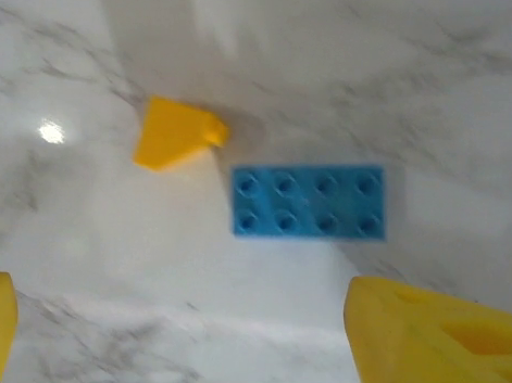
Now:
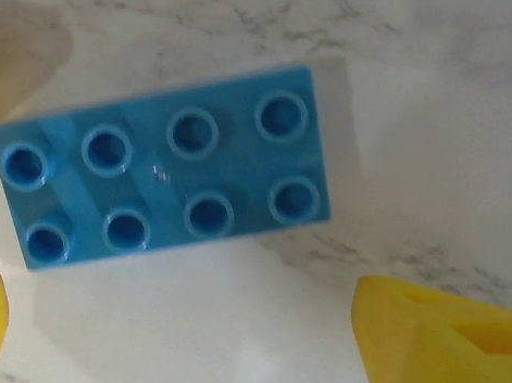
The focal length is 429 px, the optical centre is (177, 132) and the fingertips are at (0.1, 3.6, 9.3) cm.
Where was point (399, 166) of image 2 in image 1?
[429, 228]
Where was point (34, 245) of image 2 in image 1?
[243, 222]
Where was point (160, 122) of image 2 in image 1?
[310, 178]
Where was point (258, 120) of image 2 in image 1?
[356, 186]
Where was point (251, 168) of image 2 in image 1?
[350, 207]
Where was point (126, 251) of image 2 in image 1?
[285, 233]
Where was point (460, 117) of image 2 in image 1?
[465, 206]
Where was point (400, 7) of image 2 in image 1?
[436, 146]
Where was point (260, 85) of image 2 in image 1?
[359, 170]
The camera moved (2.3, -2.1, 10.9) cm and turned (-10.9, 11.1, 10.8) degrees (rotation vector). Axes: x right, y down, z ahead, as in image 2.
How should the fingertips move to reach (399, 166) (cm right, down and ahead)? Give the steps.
Same point in image 1: (429, 228)
Lens distortion: small
With the camera's turn undone = (429, 228) rotated by (10.9, -11.1, -10.8) degrees = (330, 104)
Disparity in x = 330 - 399 = -69 px
Pixels from centre = 330 - 177 = 153 px
Depth = (focal length * move right - pixels from centre * move ahead) / disparity = (429 * 2.3 - 153 * 10.9) / (-69) = (986.7 - 1667.7) / (-69) = -681 / (-69) = 9.9 cm
Right of the camera = (x - centre x) * depth / focal length = (399 - 177) * 9.9 / 429 = 5.1 cm
Down from the camera = (y - centre y) * depth / focal length = (166 - 132) * 9.9 / 429 = 0.8 cm
From the fingertips = (right, down, depth) - fingertips = (5.1, 0.8, 9.9) - (0.1, 3.6, 9.3) = (5.0, -2.8, 0.6) cm
Between the fingers? no
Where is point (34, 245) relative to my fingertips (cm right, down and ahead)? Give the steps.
Same point in image 1: (243, 222)
Lens distortion: small
With the camera's turn undone = (243, 222) rotated by (10.9, -11.1, -10.8) degrees = (167, 133)
Disparity in x = 167 - 34 = 133 px
Pixels from centre = 167 - 177 = -10 px
Depth = (focal length * move right - pixels from centre * move ahead) / disparity = (429 * 2.3 - (-10) * 10.9) / 133 = (986.7 - (-109)) / 133 = 1095.7 / 133 = 8.2 cm
Right of the camera = (x - centre x) * depth / focal length = (34 - 177) * 8.2 / 429 = -2.7 cm
Down from the camera = (y - centre y) * depth / focal length = (245 - 132) * 8.2 / 429 = 2.2 cm
From the fingertips = (right, down, depth) - fingertips = (-2.7, 2.2, 8.2) - (0.1, 3.6, 9.3) = (-2.8, -1.4, -1.1) cm
Between the fingers? maybe
